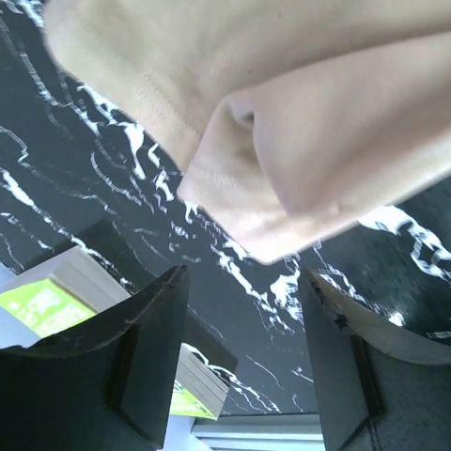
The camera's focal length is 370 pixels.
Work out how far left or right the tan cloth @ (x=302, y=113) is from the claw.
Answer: 2.2 centimetres right
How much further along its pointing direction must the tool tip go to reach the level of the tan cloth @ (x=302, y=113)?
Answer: about 4.2 centimetres
